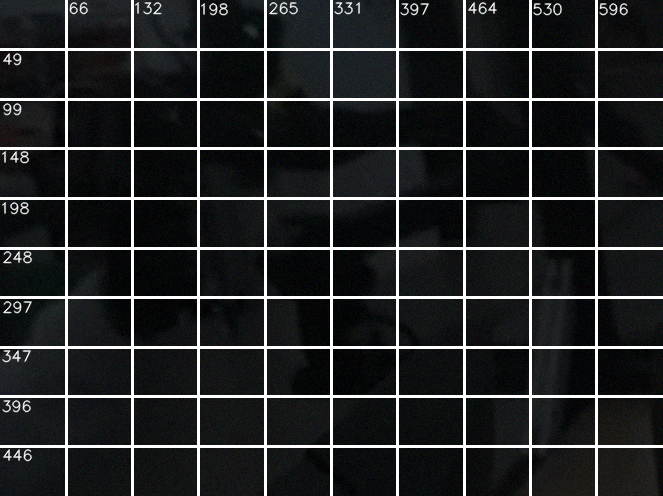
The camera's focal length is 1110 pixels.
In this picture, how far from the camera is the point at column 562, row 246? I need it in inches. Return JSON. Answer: {"value_in": 32.2}
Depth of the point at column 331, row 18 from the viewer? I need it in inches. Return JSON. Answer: {"value_in": 181.6}
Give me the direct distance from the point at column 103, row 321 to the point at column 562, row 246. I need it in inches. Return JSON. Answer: {"value_in": 13.1}
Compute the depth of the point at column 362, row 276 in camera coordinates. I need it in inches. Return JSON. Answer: {"value_in": 37.8}
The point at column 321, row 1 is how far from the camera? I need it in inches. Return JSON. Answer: {"value_in": 181.0}
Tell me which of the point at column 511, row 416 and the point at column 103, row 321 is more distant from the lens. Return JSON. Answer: {"value": "point at column 511, row 416"}
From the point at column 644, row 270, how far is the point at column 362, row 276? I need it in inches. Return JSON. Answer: {"value_in": 9.5}
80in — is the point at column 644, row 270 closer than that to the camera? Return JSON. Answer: {"value": true}
